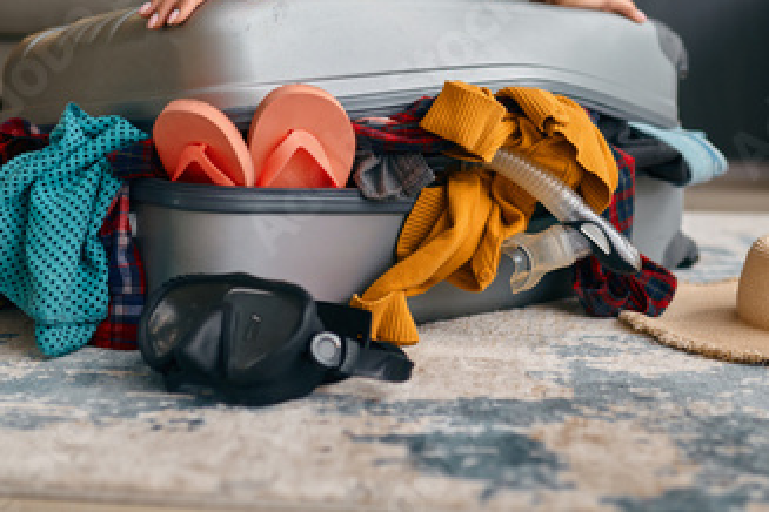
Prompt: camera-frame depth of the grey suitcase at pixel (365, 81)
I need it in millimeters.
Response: 1350 mm

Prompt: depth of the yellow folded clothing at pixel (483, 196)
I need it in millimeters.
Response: 1322 mm

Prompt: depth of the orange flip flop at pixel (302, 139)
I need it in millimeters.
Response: 1260 mm

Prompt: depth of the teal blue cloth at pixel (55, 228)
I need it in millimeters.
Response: 1250 mm

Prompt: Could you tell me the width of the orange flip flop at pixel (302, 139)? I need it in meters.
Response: 0.106 m

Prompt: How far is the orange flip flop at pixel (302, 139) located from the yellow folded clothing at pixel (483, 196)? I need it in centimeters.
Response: 19.7 cm

